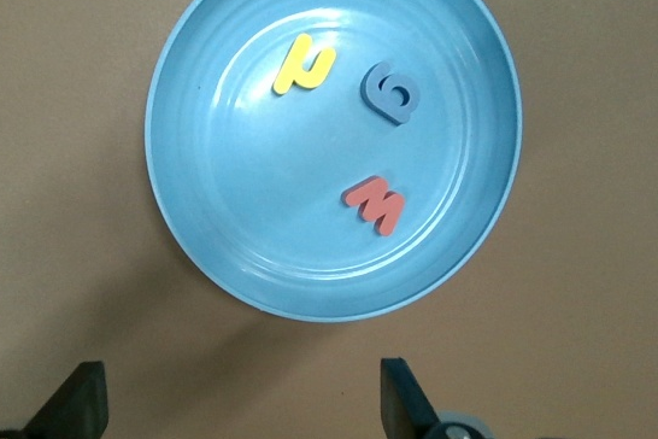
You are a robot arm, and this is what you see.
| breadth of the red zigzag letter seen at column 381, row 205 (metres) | 0.031 |
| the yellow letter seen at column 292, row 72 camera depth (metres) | 0.241 |
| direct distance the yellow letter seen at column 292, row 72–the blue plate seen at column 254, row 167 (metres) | 0.053 |
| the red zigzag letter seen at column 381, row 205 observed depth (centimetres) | 26.2 |
